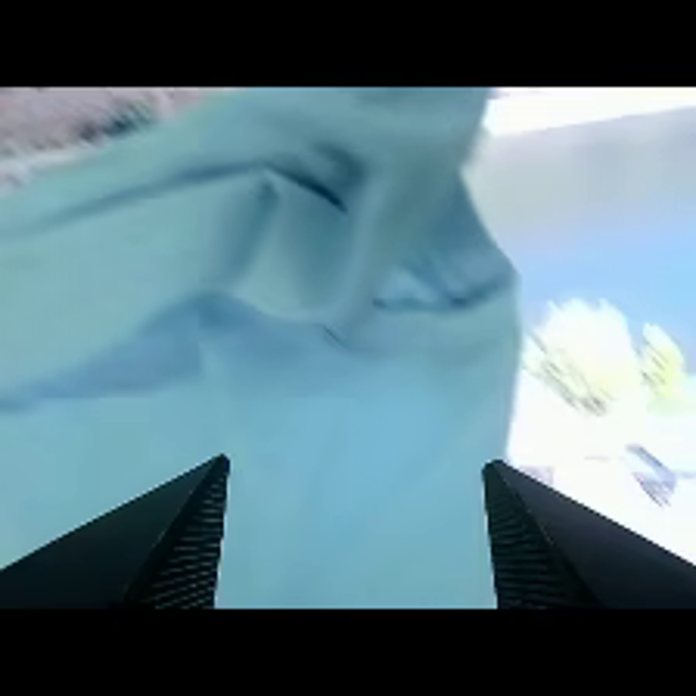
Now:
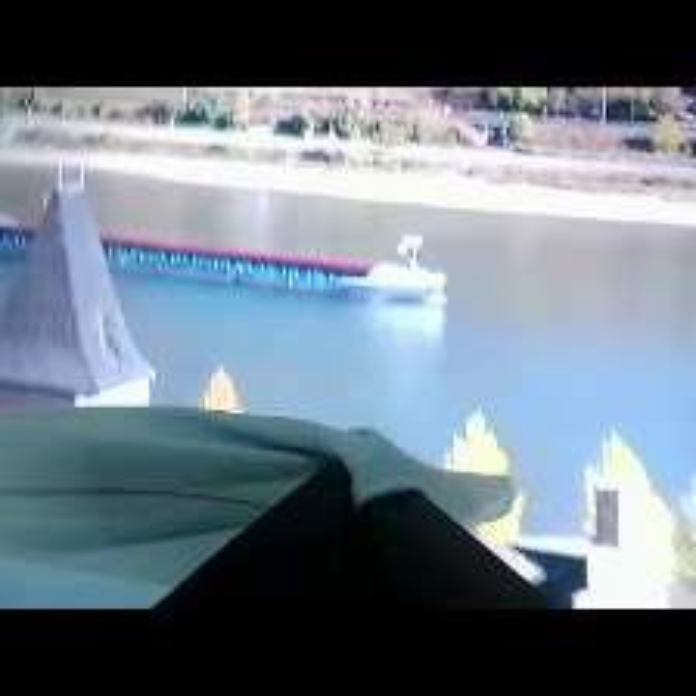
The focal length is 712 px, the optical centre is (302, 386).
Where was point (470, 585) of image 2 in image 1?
on the gripper
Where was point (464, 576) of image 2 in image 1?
on the gripper
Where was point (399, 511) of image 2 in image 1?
on the gripper
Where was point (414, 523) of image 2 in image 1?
on the gripper
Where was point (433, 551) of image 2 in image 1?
on the gripper
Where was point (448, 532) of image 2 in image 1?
on the gripper
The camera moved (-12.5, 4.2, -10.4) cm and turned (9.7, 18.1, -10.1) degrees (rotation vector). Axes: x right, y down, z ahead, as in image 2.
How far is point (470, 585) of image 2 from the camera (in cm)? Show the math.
Match in image 1: it moves with the camera, so can't triangulate
Depth ≈ 10.9 cm
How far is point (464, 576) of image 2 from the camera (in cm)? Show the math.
Match in image 1: it moves with the camera, so can't triangulate
Depth ≈ 11.2 cm
